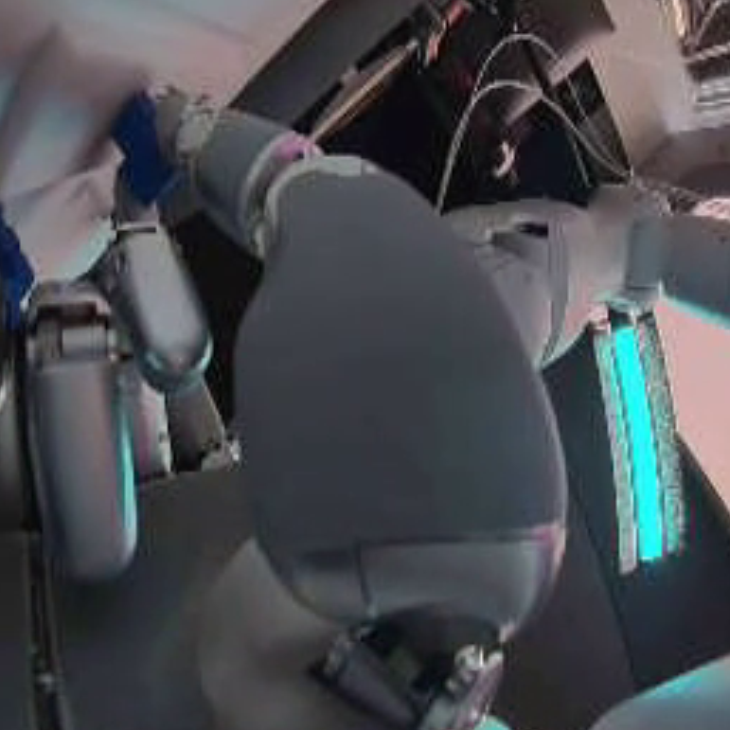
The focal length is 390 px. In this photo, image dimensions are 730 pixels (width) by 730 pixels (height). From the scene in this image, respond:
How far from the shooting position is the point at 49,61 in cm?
5.4

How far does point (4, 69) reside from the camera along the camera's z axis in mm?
44

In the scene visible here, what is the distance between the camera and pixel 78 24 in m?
0.052

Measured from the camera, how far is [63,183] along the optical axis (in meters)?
0.109

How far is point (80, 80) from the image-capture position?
69 mm

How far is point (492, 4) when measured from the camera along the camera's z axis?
586mm

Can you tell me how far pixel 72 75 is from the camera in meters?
0.064
